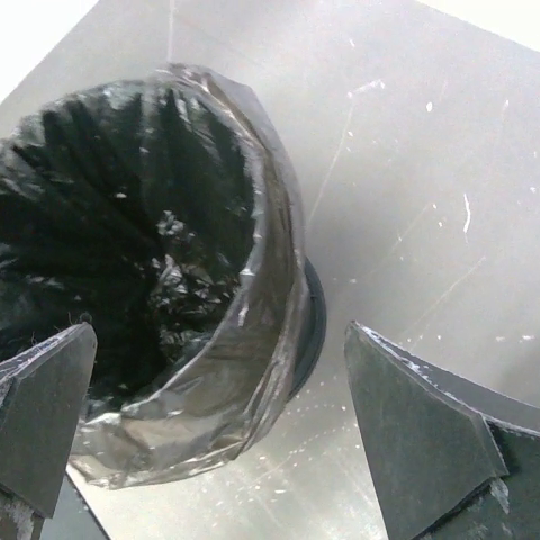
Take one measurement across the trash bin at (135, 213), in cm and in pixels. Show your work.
True size ≈ 26.1 cm
Edge pixels: (78, 92), (172, 479)
Apparent size = √((172 − 78)² + (479 − 92)²) = 398 px
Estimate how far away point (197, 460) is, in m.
0.27
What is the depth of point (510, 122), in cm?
46.4
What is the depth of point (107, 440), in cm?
23.7
